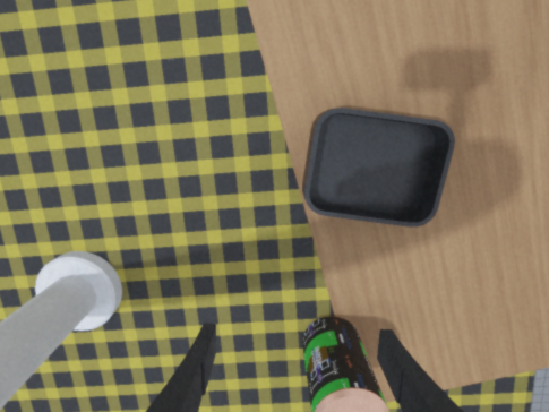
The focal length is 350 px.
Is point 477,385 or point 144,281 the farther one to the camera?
point 477,385

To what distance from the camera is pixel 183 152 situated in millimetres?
367

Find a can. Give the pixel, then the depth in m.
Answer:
(343, 387), 0.297 m

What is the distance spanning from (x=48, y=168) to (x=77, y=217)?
6.0 cm

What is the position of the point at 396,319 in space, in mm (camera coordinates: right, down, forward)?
(140, 131, 412)

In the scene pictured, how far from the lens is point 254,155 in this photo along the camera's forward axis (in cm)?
36.8

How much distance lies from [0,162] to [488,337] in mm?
577

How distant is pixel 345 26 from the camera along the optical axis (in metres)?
0.341

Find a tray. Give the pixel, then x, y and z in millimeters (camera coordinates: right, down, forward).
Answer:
(377, 166), at (104, -40, 368)

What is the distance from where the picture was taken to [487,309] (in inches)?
16.13

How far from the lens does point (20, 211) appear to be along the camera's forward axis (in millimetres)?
380

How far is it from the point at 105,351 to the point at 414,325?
370 millimetres

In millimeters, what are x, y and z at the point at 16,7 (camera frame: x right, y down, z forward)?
(-248, -190, 334)

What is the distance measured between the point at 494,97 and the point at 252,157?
0.243 meters

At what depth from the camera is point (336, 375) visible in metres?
0.313

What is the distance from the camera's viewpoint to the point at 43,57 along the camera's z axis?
1.130 feet

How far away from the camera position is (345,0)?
336mm
